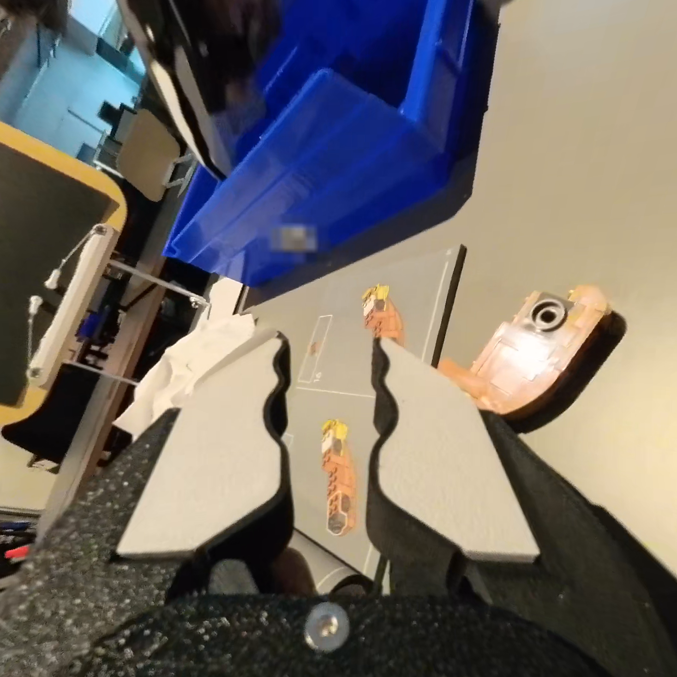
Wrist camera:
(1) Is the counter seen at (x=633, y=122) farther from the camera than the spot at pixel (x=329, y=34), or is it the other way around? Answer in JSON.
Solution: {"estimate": "spot at pixel (x=329, y=34)"}
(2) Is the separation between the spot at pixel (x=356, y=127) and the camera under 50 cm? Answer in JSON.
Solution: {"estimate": true}
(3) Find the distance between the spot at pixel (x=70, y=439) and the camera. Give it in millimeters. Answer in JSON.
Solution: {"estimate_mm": 2296}
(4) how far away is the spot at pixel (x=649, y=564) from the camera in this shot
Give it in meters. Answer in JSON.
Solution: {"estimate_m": 0.11}
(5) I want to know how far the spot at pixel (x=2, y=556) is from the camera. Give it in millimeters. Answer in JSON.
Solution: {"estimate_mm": 4285}
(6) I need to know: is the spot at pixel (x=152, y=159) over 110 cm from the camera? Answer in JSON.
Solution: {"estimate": true}
